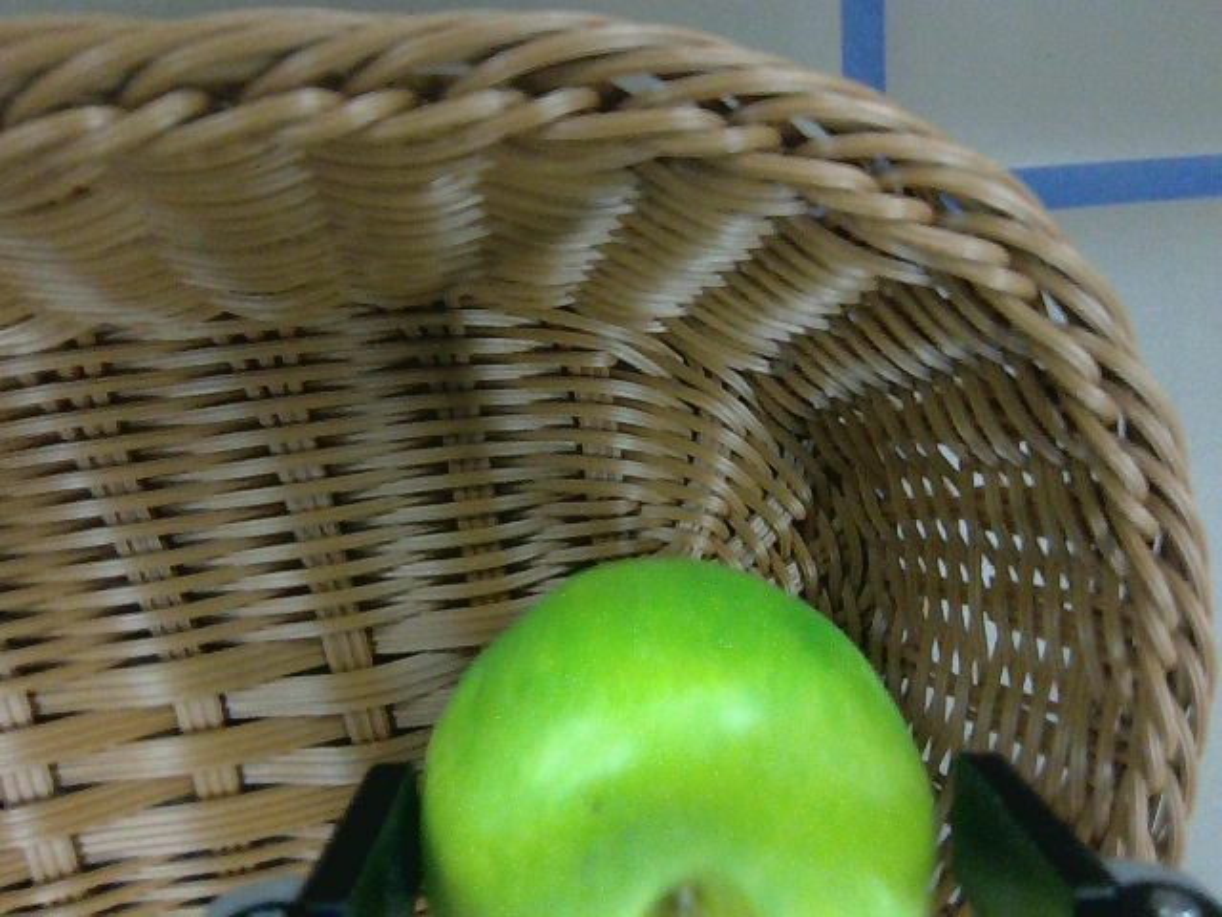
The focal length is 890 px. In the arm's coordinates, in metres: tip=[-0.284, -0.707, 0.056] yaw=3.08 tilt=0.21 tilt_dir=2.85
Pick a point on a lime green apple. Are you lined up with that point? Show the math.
Lime green apple: at (673, 744)
Spot straight below the gripper: (680, 778)
Error right in the image: about -0.008 m
Error up in the image: about 0.021 m
Image right, in the arm's axes = (cos(yaw), sin(yaw)) = (cos(3.08), sin(3.08)) = (-0.998, 0.062)
Image up, in the arm's axes = (-sin(yaw), cos(yaw)) = (-0.062, -0.998)
Move = error right * image right + error up * image up = -0.008 * (-0.998, 0.062) + 0.021 * (-0.062, -0.998) = (0.007, -0.021) m
Goal = tip + move = (-0.284, -0.707) + (0.007, -0.021) = (-0.277, -0.728) m
Length of the move = sqrt(0.007^2 + (-0.021)^2) = 0.022 m
Lined up (within 0.02 m)? 0.022 >= 0.02, so no
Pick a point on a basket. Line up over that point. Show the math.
Basket: at (405, 319)
Spot straight below the gripper: (680, 778)
Error right in the image: about -0.044 m
Error up in the image: about 0.082 m
Image right, in the arm's axes = (cos(yaw), sin(yaw)) = (cos(3.08), sin(3.08)) = (-0.998, 0.062)
Image up, in the arm's axes = (-sin(yaw), cos(yaw)) = (-0.062, -0.998)
Move = error right * image right + error up * image up = -0.044 * (-0.998, 0.062) + 0.082 * (-0.062, -0.998) = (0.039, -0.085) m
Goal = tip + move = (-0.284, -0.707) + (0.039, -0.085) = (-0.245, -0.792) m
Length of the move = sqrt(0.039^2 + (-0.085)^2) = 0.094 m
Lined up before the move (within 0.02 m)? 0.094 >= 0.02, so no
